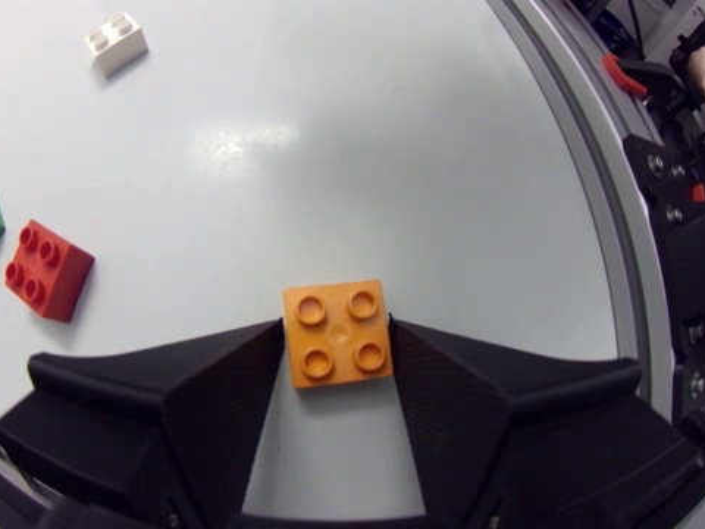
Prompt: How far does the camera sit from the surface at column 332, row 391, in centimetres? Answer in JSON.
Response: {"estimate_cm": 11.4}

Prompt: Which is at a greater distance from the camera, the surface at column 335, row 93 or the surface at column 370, row 490? Answer in JSON.
Response: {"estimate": "surface at column 335, row 93"}

Prompt: Find out if the surface at column 215, row 55 is farther than 20 centimetres from the camera
Answer in JSON.
Response: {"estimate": false}

Prompt: Measure how much further back the surface at column 545, row 65 is relative to the surface at column 127, row 348. Report lengths in centimetres. Answer in JSON.
Response: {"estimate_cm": 6.5}

